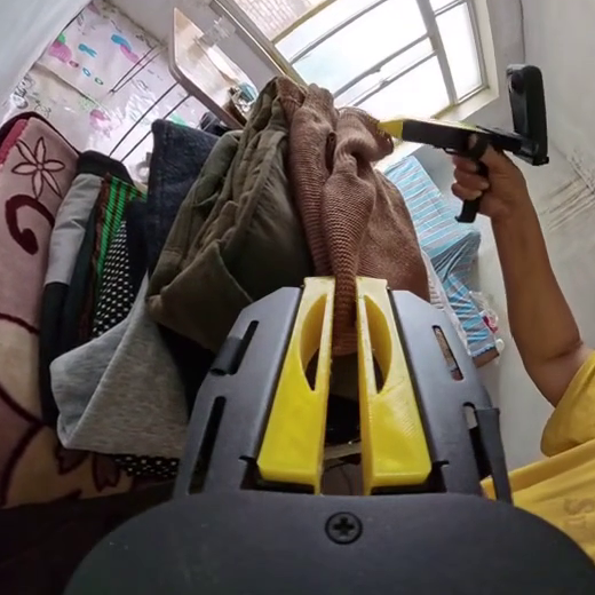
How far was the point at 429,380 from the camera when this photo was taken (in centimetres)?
7.8

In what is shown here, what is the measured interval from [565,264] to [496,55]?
6.794 feet

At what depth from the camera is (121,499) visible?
0.340 metres

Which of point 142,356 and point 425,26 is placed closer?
point 142,356

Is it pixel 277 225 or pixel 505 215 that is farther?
pixel 505 215

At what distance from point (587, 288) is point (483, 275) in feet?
3.386

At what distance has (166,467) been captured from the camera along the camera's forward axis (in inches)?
10.02

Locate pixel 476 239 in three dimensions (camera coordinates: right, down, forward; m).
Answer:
(1.499, -0.483, 2.423)

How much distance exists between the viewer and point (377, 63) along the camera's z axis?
87.67 inches

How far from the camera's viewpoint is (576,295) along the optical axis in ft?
7.322

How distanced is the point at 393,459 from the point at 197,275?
0.443 ft

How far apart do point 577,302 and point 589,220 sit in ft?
2.740

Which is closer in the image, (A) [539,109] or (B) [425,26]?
(A) [539,109]

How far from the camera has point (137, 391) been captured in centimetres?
19.8

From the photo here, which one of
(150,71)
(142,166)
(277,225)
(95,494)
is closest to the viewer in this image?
(277,225)

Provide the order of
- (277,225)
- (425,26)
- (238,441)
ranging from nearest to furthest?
(238,441) < (277,225) < (425,26)

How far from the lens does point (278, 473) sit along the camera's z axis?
0.064 m

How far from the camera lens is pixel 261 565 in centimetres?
4.3

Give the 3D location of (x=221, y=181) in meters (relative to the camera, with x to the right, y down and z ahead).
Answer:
(-0.071, -0.104, 0.279)

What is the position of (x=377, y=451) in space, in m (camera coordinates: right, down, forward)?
(0.017, 0.034, 0.066)

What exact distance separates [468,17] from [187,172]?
10.441 ft

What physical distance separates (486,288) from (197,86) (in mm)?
2988

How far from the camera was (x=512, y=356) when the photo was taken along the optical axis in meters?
2.474
